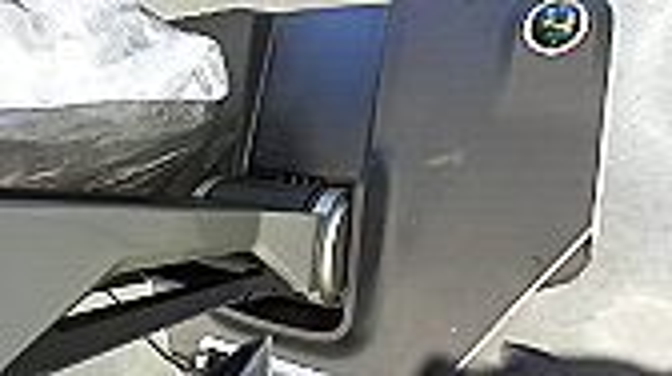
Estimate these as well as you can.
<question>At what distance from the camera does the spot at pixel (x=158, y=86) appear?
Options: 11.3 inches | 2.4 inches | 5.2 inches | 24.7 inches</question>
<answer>11.3 inches</answer>
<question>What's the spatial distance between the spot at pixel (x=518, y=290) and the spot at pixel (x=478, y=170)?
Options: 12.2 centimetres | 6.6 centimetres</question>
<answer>12.2 centimetres</answer>
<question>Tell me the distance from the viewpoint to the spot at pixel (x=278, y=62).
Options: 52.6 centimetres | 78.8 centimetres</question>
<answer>52.6 centimetres</answer>
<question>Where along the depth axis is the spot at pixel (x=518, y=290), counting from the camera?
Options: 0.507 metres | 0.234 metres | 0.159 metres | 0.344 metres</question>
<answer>0.344 metres</answer>
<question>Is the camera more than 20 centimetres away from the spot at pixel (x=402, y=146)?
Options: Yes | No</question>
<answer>Yes</answer>
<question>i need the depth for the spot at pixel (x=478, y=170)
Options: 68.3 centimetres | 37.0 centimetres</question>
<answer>37.0 centimetres</answer>
